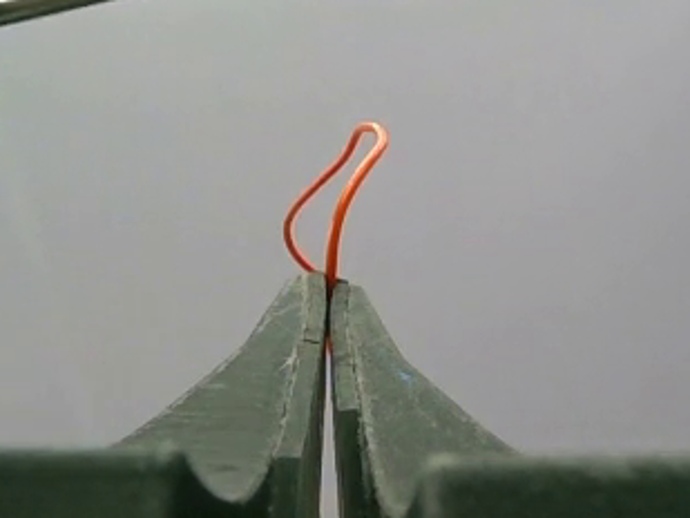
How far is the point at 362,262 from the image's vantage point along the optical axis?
71.0cm

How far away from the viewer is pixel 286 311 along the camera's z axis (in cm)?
12.4

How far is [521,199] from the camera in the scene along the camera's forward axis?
29.38 inches

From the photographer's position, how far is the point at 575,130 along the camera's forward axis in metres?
0.76

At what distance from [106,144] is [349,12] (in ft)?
0.75

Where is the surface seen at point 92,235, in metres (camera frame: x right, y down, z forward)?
(-0.191, -0.018, 0.664)

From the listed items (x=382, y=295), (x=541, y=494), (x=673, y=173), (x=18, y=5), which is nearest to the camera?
(x=541, y=494)

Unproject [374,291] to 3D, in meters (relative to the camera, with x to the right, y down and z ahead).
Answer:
(0.023, 0.025, 0.710)

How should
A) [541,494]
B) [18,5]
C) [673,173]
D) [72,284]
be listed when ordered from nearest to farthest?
[541,494]
[72,284]
[673,173]
[18,5]

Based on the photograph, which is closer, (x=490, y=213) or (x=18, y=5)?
(x=490, y=213)

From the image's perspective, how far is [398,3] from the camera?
73.4cm

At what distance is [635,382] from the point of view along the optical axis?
75.9 cm

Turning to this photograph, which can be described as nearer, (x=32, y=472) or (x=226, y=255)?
(x=32, y=472)

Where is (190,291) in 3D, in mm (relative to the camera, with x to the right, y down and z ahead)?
(-119, 24, 678)

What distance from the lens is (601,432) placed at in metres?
0.75

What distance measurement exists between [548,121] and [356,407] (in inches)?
27.67

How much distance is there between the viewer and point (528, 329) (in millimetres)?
739

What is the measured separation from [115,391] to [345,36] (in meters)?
0.34

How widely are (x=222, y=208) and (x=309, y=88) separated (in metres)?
0.12

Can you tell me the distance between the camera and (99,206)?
0.67 metres

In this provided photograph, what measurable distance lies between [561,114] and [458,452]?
0.72 m

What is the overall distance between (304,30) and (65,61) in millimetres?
192

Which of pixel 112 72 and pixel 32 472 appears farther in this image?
pixel 112 72
